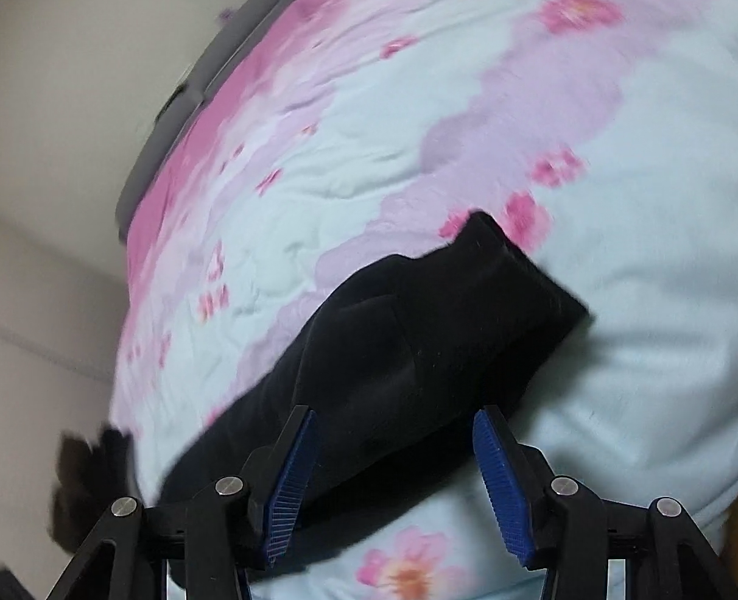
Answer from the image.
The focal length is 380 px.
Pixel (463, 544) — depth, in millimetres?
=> 141
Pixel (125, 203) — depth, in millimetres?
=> 1857
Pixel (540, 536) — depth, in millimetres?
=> 61
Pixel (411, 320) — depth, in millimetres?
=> 161
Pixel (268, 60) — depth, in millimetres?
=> 1193
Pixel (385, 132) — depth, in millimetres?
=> 354
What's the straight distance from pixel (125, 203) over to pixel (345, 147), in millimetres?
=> 2093
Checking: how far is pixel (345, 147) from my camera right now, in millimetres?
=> 398
